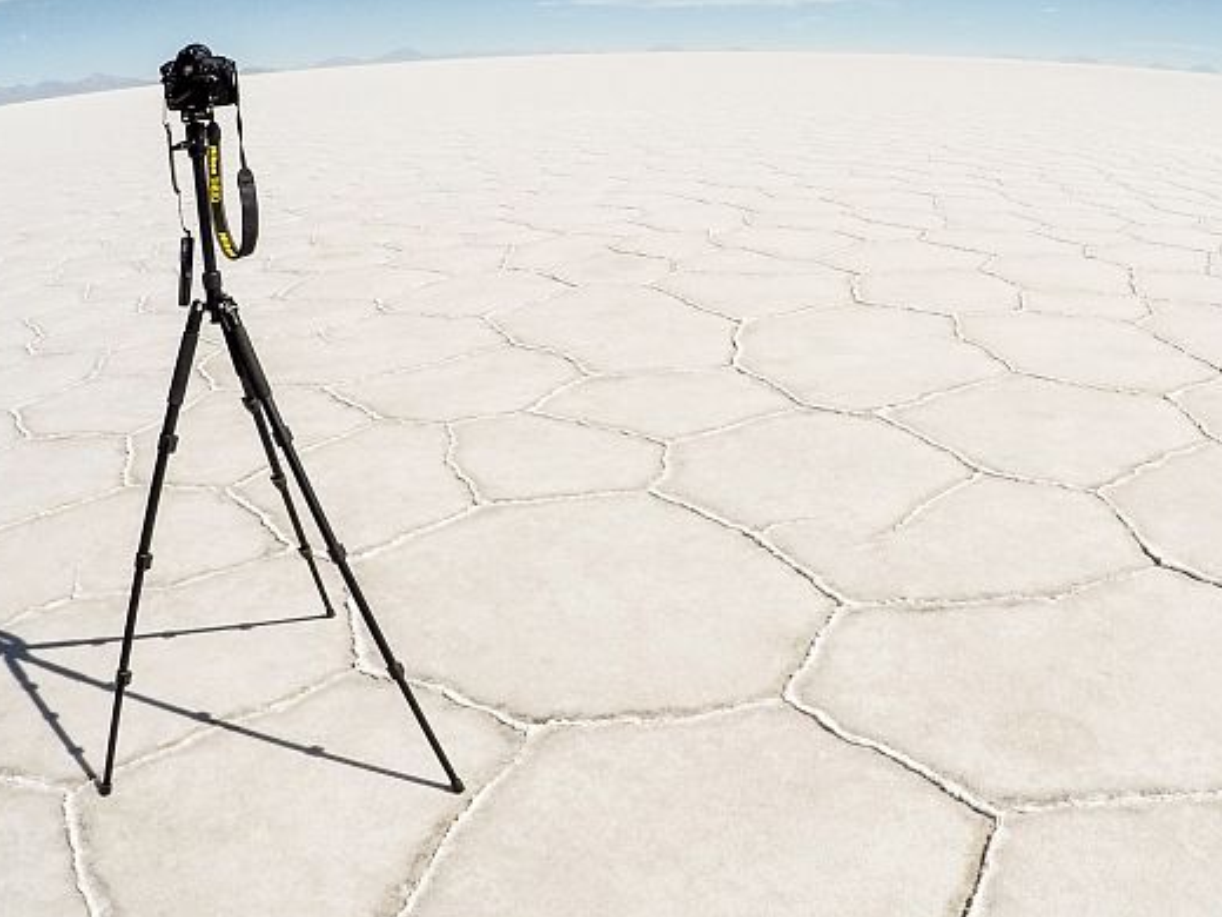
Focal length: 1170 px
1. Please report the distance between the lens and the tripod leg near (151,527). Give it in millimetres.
2465 millimetres
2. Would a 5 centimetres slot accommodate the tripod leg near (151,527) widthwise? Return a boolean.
True
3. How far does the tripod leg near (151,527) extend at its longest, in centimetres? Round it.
106 centimetres
